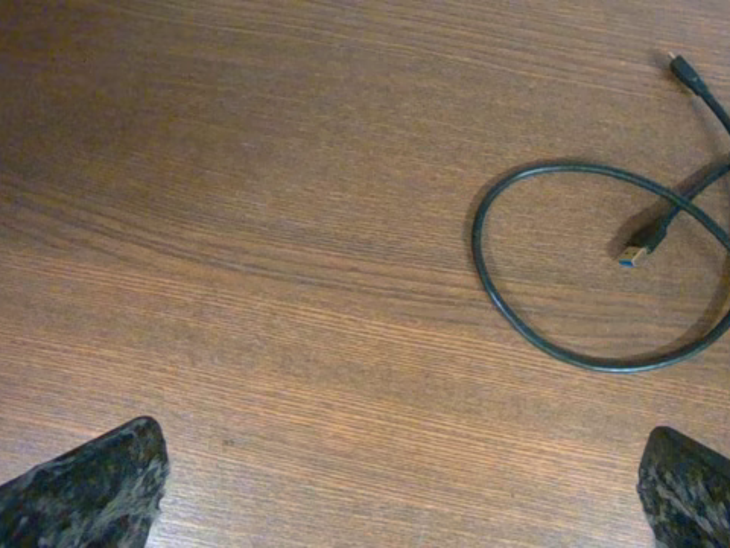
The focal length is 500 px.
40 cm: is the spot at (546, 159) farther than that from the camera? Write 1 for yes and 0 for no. 0
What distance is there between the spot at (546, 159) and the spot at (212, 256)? Approximately 21.7 cm
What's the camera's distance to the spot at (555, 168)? Approximately 29.9 cm
